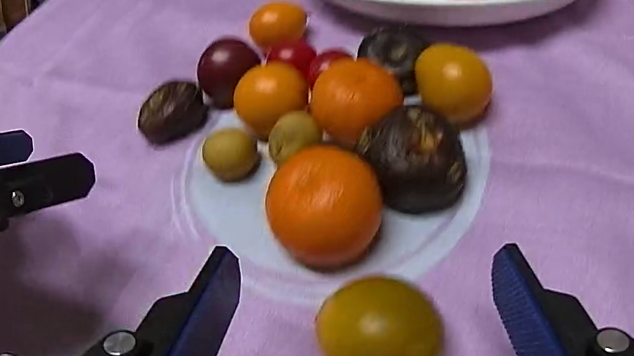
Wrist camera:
Question: Compared to the big orange near <324, 207>, is the yellow-green fruit near <378, 331> down or up on screen?
Answer: down

Question: So the gripper opens to 30 millimeters. Is the big orange near <324, 207> narrow enough for it? Write 1 for yes and 0 for no.
Answer: 0

